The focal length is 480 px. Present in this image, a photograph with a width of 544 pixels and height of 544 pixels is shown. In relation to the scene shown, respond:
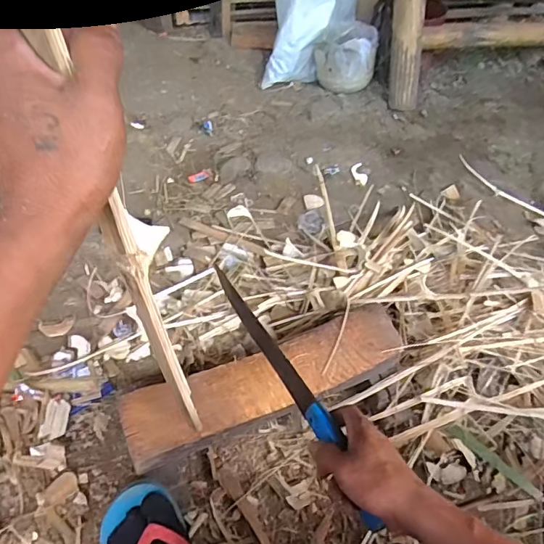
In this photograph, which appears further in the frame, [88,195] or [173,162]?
[173,162]

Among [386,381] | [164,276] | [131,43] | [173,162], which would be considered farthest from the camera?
[131,43]

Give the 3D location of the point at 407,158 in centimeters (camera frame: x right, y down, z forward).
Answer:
(36.2, -30.3, 127.2)

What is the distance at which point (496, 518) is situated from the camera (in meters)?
0.73

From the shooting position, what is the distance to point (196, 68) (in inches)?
59.79

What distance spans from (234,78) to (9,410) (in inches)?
45.46

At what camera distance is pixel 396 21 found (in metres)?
1.31

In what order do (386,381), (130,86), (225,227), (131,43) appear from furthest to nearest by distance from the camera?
(131,43) → (130,86) → (225,227) → (386,381)

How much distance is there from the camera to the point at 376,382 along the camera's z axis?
78.1 cm

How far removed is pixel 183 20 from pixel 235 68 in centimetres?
34.9

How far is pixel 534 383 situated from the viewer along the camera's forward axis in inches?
32.83

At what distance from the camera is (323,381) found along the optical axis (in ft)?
2.39

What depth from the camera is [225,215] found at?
1102mm

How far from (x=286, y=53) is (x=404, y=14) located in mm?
336

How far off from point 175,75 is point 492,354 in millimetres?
1201

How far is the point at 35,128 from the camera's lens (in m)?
0.22

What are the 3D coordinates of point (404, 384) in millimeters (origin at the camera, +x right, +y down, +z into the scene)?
(217, 184, 780)

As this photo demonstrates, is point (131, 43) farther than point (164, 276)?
Yes

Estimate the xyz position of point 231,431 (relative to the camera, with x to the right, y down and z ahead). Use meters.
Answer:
(-0.058, 0.226, 0.676)

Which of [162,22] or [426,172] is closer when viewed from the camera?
[426,172]

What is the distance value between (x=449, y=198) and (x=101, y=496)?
3.314ft

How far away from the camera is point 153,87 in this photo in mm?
1412

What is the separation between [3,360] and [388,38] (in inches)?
58.06
